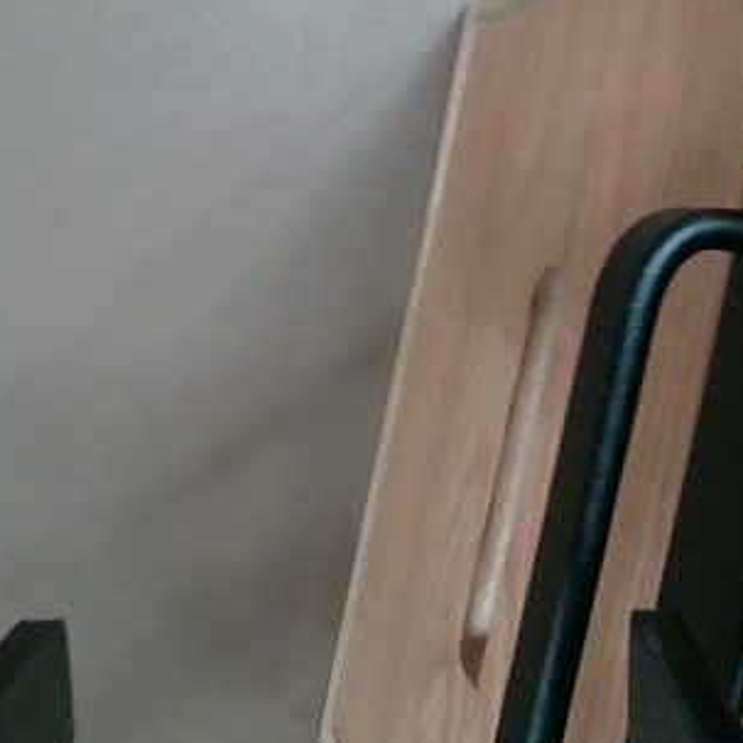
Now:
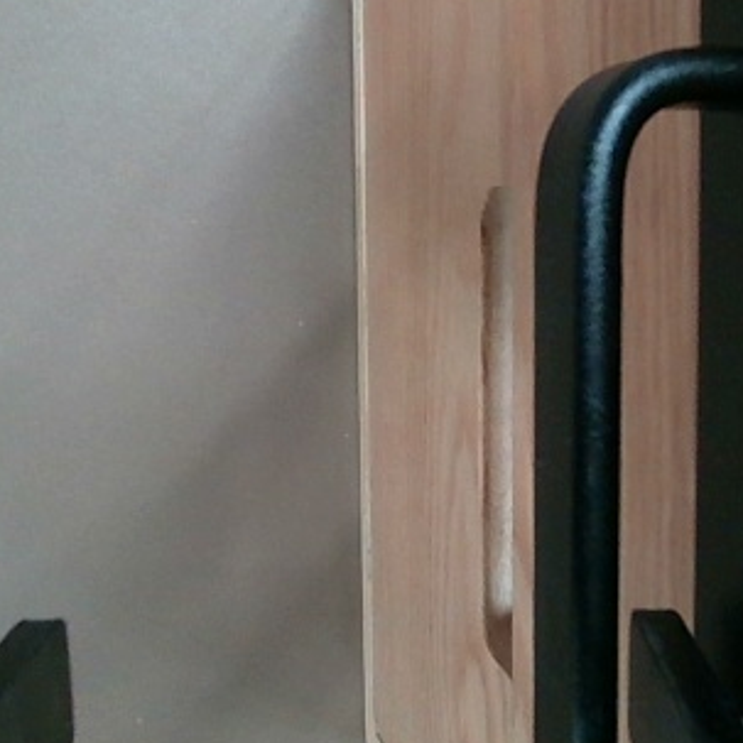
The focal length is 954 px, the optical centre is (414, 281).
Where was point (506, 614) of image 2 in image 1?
[481, 635]
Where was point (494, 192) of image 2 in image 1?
[549, 269]
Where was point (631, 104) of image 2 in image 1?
[681, 242]
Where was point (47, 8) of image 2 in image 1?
[191, 19]
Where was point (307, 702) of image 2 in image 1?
[275, 683]
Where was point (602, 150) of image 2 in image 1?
[650, 272]
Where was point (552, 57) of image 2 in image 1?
[624, 173]
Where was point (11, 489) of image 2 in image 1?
[62, 430]
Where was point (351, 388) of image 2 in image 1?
[378, 409]
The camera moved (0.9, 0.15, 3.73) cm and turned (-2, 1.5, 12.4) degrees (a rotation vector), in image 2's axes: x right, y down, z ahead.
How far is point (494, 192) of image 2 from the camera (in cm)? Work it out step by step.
Match in image 1: (549, 269)
Lens distortion: small
Corrected for the turn = (549, 269) rotated by (2, -1.5, -12.4) degrees = (515, 210)
Disparity in x = 515 - 494 = 21 px
Pixels from centre = 515 - 414 = 101 px
Depth = (focal length × move right - pixels from centre × move ahead) / disparity = (954 × 0.9 - 101 × 3.73) / 21 = (858.6 - 376.73) / 21 = 481.87 / 21 = 22.9 cm
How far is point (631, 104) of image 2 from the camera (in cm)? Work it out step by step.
Match in image 1: (681, 242)
Lens distortion: small
Corrected for the turn = (681, 242) rotated by (2, -1.5, -12.4) degrees = (637, 156)
Disparity in y = 156 - 104 = 52 px
Pixels from centre = 156 - 281 = -125 px
Depth = (focal length × move down - pixels from centre × move ahead) / disparity = (954 × 0.15 - (-125) × 3.73) / 52 = (143.1 - (-466.25)) / 52 = 609.35 / 52 = 11.7 cm
